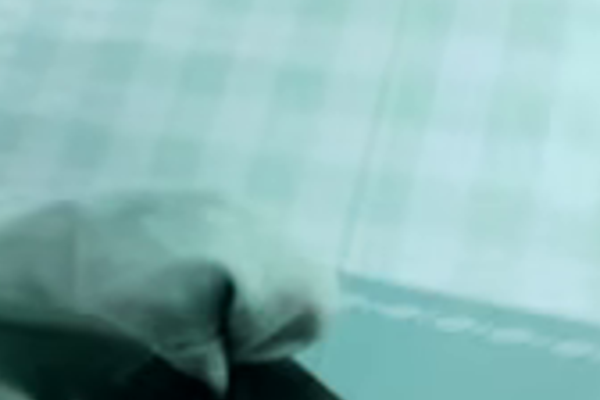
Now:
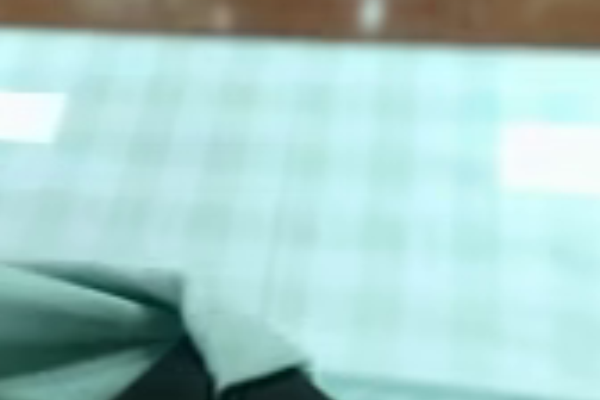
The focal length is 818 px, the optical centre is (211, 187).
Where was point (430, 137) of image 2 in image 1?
[584, 14]
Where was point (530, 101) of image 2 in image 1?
out of view
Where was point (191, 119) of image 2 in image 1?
out of view
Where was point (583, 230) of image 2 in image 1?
out of view
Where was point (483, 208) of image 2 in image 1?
out of view
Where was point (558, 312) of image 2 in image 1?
out of view
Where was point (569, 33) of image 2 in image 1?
out of view
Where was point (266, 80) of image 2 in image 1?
out of view
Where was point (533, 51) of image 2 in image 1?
out of view
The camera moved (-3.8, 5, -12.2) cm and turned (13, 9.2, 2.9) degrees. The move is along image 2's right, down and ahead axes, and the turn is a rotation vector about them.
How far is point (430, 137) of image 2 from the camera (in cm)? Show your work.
In image 1: (584, 14)
Lens distortion: small
With the camera's turn undone = (584, 14) rotated by (-13, -9.2, -2.9) degrees = (424, 193)
Shift in y = 193 − 137 = 56 px
Pixels from centre = 193 − 187 = 6 px
Depth = (focal length × move down − pixels from centre × move ahead) ÷ shift = (818 × 5 − 6 × (-12.2)) ÷ 56 = (4090 − (-73.2)) ÷ 56 = 4163.2 ÷ 56 = 74.3 cm
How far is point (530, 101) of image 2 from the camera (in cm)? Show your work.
In image 1: out of view, so can't triangulate
Depth by eye ≈ 75.4 cm
